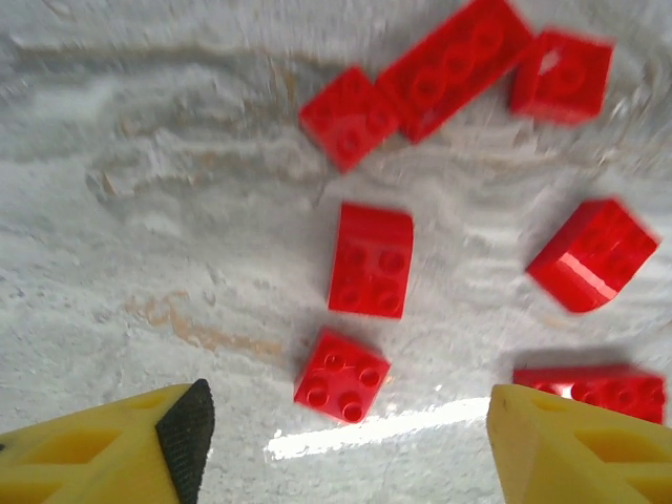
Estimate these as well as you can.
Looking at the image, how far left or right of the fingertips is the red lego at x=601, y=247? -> right: 113 mm
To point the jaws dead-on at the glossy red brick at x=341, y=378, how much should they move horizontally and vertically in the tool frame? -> left: 2 mm / down: 51 mm
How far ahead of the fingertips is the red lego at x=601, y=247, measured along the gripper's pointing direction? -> approximately 98 mm
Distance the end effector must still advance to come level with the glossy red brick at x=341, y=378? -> approximately 65 mm
